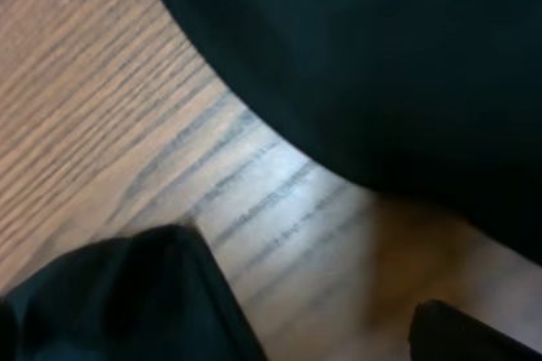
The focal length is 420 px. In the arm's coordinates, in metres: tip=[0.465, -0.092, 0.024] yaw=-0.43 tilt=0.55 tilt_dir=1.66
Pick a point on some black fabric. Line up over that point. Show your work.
Black fabric: at (426, 51)
Where the gripper would land: (243, 289)
Error right in the image ≈ 0.049 m
Error up in the image ≈ 0.064 m
Image right, in the arm's axes = (cos(yaw), sin(yaw)) = (cos(-0.43), sin(-0.43)) = (0.909, -0.417)
Image up, in the arm's axes = (-sin(yaw), cos(yaw)) = (0.417, 0.909)
Move = error right * image right + error up * image up = 0.049 * (0.909, -0.417) + 0.064 * (0.417, 0.909) = (0.071, 0.038) m
Target = tip + move = (0.465, -0.092) + (0.071, 0.038) = (0.536, -0.054) m
Length of the move = sqrt(0.071^2 + 0.038^2) = 0.081 m
Lined up before the move (within 0.02 m)? 0.081 >= 0.02, so no
